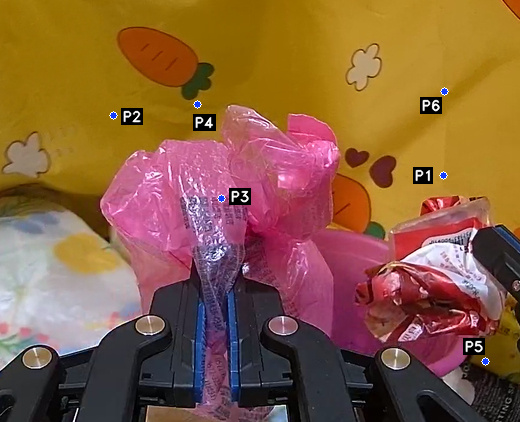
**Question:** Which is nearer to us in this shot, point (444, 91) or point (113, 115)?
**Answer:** Point (444, 91)

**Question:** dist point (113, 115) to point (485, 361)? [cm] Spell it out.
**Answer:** Sixty-four centimetres

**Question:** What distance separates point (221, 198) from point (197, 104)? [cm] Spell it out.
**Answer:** Fifty-one centimetres

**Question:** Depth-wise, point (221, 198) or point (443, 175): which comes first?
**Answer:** Point (221, 198)

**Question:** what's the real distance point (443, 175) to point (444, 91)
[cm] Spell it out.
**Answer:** Twelve centimetres

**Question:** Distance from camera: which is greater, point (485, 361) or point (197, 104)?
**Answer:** Point (197, 104)

